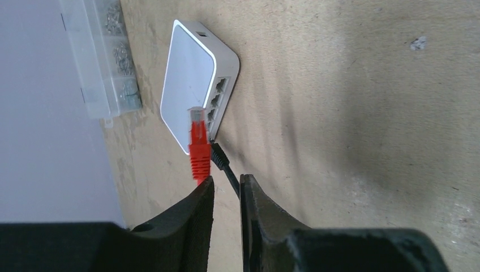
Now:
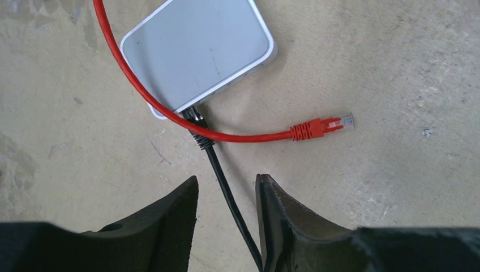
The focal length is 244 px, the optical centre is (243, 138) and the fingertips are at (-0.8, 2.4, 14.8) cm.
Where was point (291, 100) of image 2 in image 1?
[267, 92]
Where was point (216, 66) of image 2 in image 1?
[196, 97]
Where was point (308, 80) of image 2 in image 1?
[271, 67]
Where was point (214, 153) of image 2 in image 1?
[231, 170]
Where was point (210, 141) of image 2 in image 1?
[225, 160]
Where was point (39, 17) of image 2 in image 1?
[143, 119]
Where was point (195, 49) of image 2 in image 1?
[184, 92]
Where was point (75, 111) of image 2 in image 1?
[170, 170]
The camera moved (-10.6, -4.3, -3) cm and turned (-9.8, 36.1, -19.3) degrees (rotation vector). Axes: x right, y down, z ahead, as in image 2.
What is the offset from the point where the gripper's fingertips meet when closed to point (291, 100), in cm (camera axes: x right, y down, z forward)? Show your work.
In image 1: (267, 92)
Lens distortion: small
Without the rotation = (267, 92) rotated by (9.8, -36.1, 19.3) degrees = (126, 20)
Parallax in x = 126 − 291 = -165 px
Pixels from centre = 126 − 243 = -117 px
Depth = (focal length × move right − pixels from centre × move ahead) ÷ parallax = (244 × (-10.6) − (-117) × (-3)) ÷ (-165) = (-2586.4 − 351) ÷ (-165) = -2937.4 ÷ (-165) = 17.8 cm
Right of the camera = (x − centre x) × depth ÷ focal length = (291 − 243) × 17.8 ÷ 244 = 3.5 cm
Down from the camera = (y − centre y) × depth ÷ focal length = (100 − 138) × 17.8 ÷ 244 = -2.8 cm
From the fingertips = (right, down, depth) − fingertips = (3.5, -2.8, 17.8) − (-0.8, 2.4, 14.8) = (4.3, -5.2, 3.0) cm
Between the fingers? no
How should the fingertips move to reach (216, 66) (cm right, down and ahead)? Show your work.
In image 1: (196, 97)
Lens distortion: small
Without the rotation = (196, 97) rotated by (9.8, -36.1, 19.3) degrees = (13, -30)
Parallax in x = 13 − 216 = -203 px
Pixels from centre = 13 − 243 = -230 px
Depth = (focal length × move right − pixels from centre × move ahead) ÷ parallax = (244 × (-10.6) − (-230) × (-3)) ÷ (-203) = (-2586.4 − 690) ÷ (-203) = -3276.4 ÷ (-203) = 16.1 cm
Right of the camera = (x − centre x) × depth ÷ focal length = (216 − 243) × 16.1 ÷ 244 = -1.8 cm
Down from the camera = (y − centre y) × depth ÷ focal length = (66 − 138) × 16.1 ÷ 244 = -4.8 cm
From the fingertips = (right, down, depth) − fingertips = (-1.8, -4.8, 16.1) − (-0.8, 2.4, 14.8) = (-1.0, -7.2, 1.3) cm
Between the fingers? no
